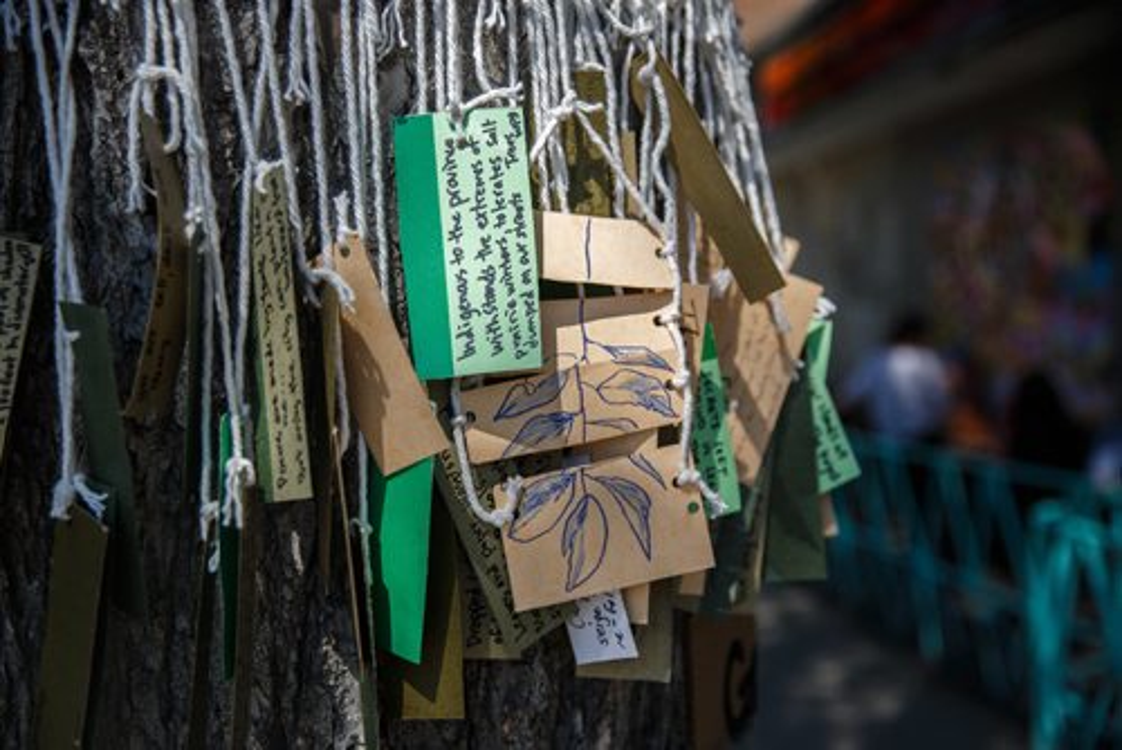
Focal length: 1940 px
Measure how far the spot at pixel (378, 385) and the green paper tag at (108, 450) are from each other. [m] Just the number.
0.115
Distance from the spot at pixel (230, 295) to the hanging paper tag at (279, 346) in m? Just the number.
0.033
What distance is the hanging paper tag at (279, 346) from the camera at in m? Just the number.
0.784
Is the separation between the tan cardboard tag at (382, 373) and the camera under 0.4m?
no
From this vantage point, how far off is the green paper tag at (108, 450) in m? Just the number.
0.801
camera to the bright green card at (467, 243) distance pls
[m] Just the number.
0.802
Quick check: how far is the spot at pixel (568, 319) from the tan cardboard tag at (382, 373) in m? Just the number.
0.085
What's the z-distance of the spot at pixel (528, 398) from the camera in m? Just the number.
0.815
